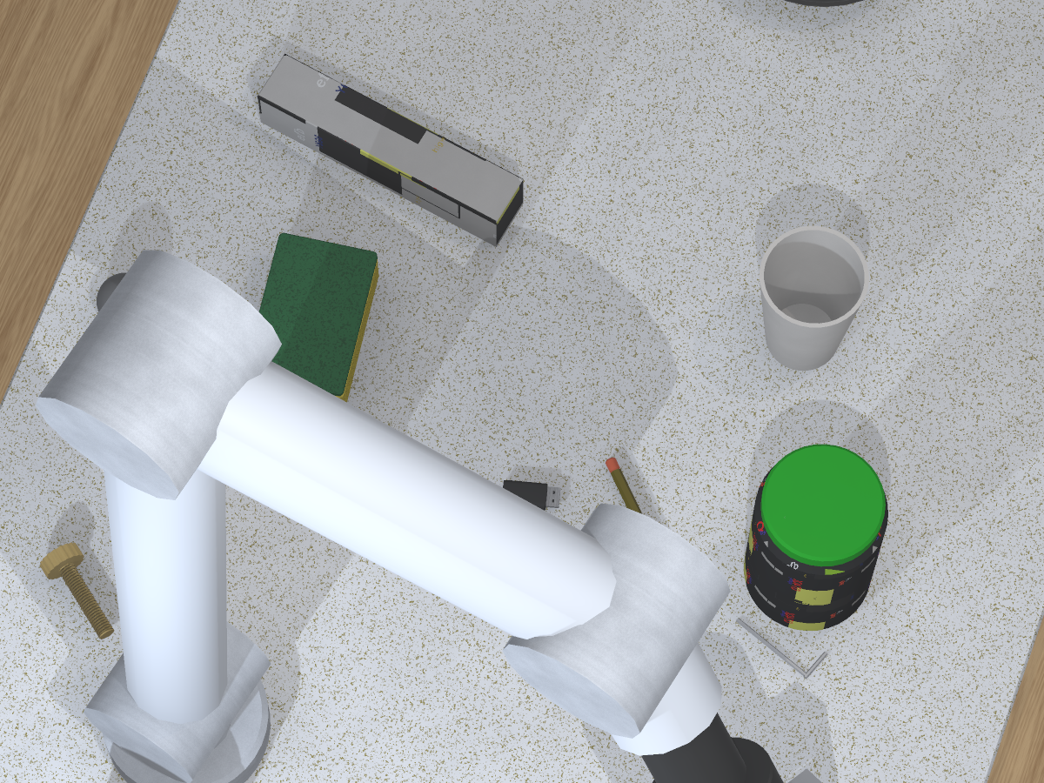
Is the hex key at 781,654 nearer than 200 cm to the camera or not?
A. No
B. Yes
A
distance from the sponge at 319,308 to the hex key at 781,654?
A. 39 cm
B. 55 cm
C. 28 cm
A
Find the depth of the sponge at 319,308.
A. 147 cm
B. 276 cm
B
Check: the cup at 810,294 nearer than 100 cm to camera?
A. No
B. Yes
A
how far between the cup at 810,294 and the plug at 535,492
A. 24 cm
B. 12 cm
A
